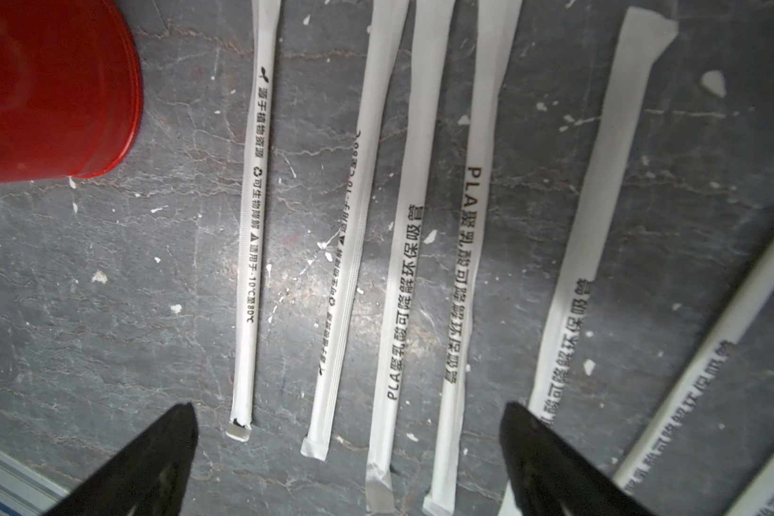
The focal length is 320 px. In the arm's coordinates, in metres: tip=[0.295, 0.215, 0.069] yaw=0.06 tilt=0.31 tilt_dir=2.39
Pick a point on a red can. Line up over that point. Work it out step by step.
Red can: at (32, 99)
Where the gripper would land: (381, 323)
Gap right in the image: about -0.119 m
Gap up in the image: about 0.088 m
Image right, in the arm's axes = (cos(yaw), sin(yaw)) = (cos(0.06), sin(0.06)) = (0.998, 0.060)
Image up, in the arm's axes = (-sin(yaw), cos(yaw)) = (-0.060, 0.998)
Move = gap right * image right + gap up * image up = -0.119 * (0.998, 0.060) + 0.088 * (-0.060, 0.998) = (-0.124, 0.081) m
New position = tip + move = (0.295, 0.215) + (-0.124, 0.081) = (0.171, 0.296) m
Length of the move = sqrt((-0.124)^2 + 0.081^2) = 0.148 m
Lined up before moving (within 0.02 m)? 0.148 >= 0.02, so no
